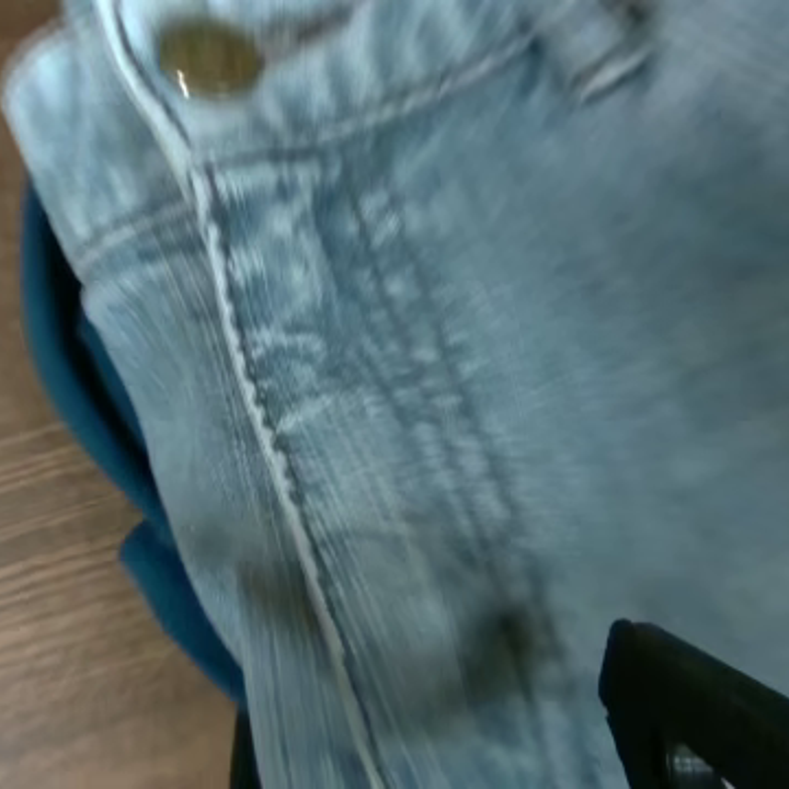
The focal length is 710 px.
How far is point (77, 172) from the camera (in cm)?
12.4
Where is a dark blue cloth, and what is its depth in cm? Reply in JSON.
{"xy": [77, 375], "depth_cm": 14.6}
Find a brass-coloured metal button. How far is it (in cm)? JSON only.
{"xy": [209, 55], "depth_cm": 11.5}
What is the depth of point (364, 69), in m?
0.12
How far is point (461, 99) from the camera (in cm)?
12.2
